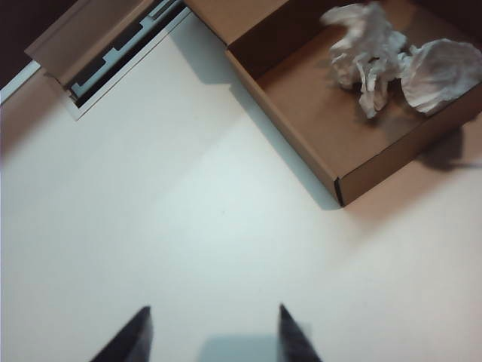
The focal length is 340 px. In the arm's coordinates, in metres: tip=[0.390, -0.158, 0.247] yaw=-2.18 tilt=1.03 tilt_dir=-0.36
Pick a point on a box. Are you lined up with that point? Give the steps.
Box: at (276, 41)
Going straight down, the gripper lands at: (333, 347)
Error right in the image ≈ -0.025 m
Error up in the image ≈ 0.294 m
Image right, in the arm's axes = (cos(yaw), sin(yaw)) = (cos(-2.18), sin(-2.18)) = (-0.572, -0.820)
Image up, in the arm's axes = (-sin(yaw), cos(yaw)) = (0.820, -0.572)
Move = error right × image right + error up × image up = -0.025 × (-0.572, -0.820) + 0.294 × (0.820, -0.572) = (0.255, -0.148) m
Target = tip + move = (0.390, -0.158) + (0.255, -0.148) = (0.645, -0.306) m
Distance to move = √(0.255² + (-0.148)²) = 0.295 m
Lined up (within 0.02 m)? 0.295 ≥ 0.02, so no
